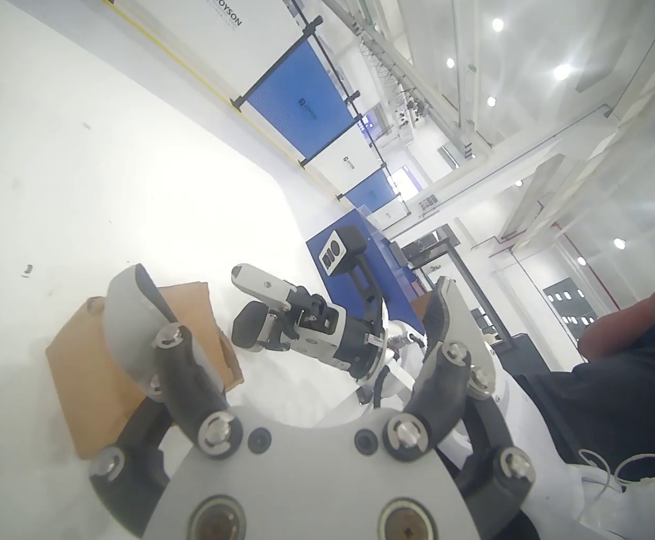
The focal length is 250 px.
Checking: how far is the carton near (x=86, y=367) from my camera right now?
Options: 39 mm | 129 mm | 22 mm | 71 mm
129 mm
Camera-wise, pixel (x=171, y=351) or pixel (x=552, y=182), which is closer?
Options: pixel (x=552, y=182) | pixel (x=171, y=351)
pixel (x=171, y=351)
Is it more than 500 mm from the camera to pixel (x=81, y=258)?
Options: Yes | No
No
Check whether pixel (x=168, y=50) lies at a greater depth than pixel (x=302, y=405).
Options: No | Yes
Yes
